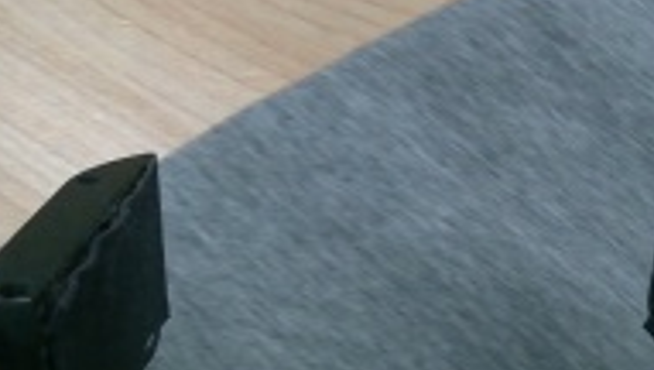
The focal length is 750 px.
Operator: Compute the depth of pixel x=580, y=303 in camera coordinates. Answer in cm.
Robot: Close to 12.8 centimetres.
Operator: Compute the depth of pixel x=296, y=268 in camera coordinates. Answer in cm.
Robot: Close to 12.8 centimetres.
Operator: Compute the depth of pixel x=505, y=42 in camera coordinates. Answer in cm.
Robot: Close to 14.4 centimetres.
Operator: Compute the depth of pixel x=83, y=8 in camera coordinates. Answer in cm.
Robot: Close to 15.4 centimetres.
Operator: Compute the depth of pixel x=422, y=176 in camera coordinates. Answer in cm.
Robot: Close to 13.5 centimetres.
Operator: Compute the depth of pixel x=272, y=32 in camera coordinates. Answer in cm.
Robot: Close to 15.2 centimetres.
